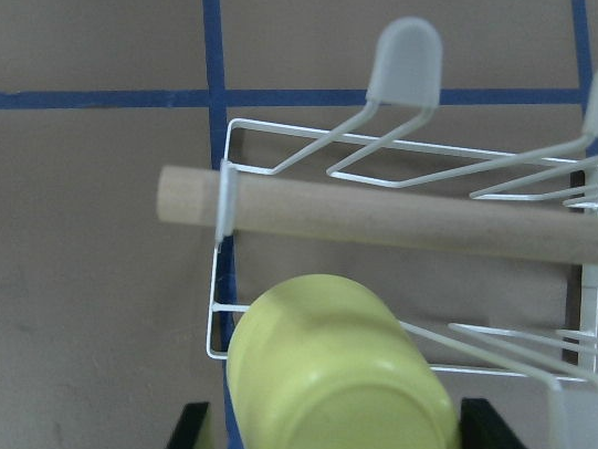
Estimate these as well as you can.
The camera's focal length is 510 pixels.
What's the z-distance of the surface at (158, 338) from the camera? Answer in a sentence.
The distance from the camera to the surface at (158, 338) is 283 mm.
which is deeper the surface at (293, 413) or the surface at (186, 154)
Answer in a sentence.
Comparing how far the surface at (293, 413) and the surface at (186, 154) are from the camera, the farther is the surface at (186, 154).
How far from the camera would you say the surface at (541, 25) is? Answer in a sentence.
The distance from the camera to the surface at (541, 25) is 330 mm.
